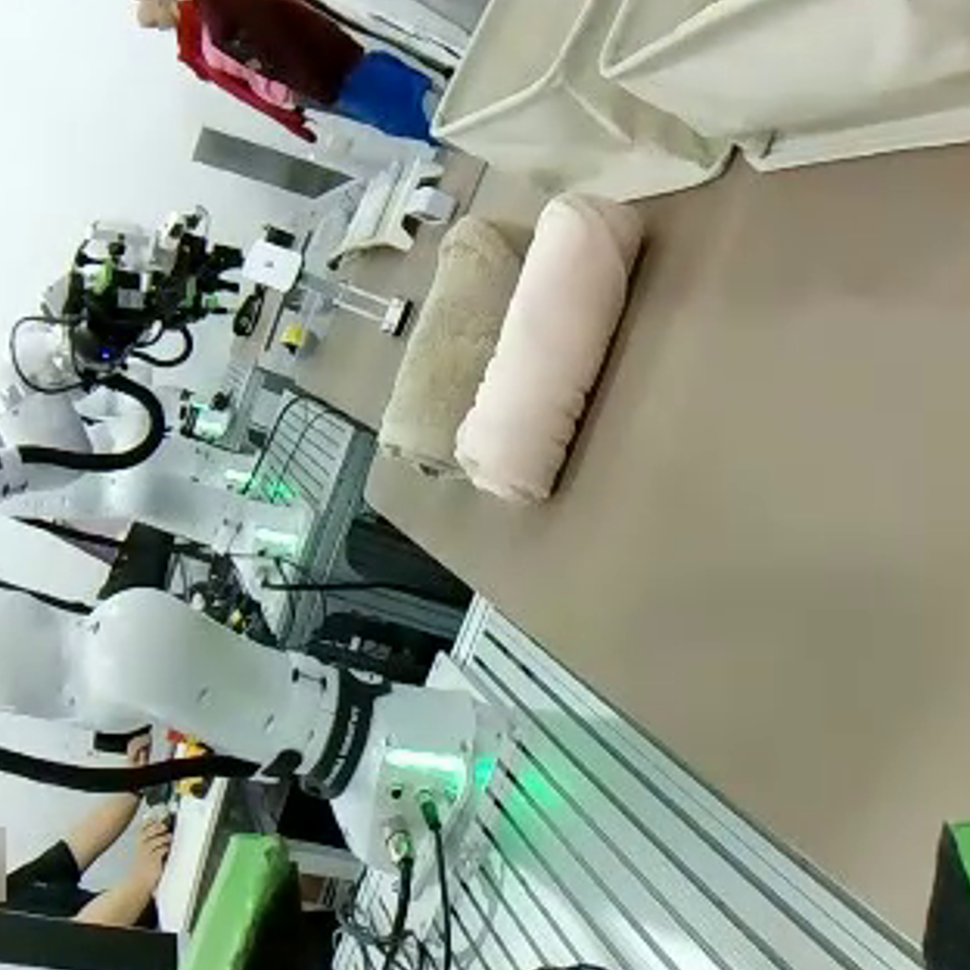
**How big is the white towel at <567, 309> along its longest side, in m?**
Roughly 0.212m at its longest.

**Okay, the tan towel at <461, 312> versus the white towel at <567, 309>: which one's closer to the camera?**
Should be the white towel.

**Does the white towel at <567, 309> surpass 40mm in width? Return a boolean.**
True

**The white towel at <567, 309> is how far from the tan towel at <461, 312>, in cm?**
17.1cm or so.

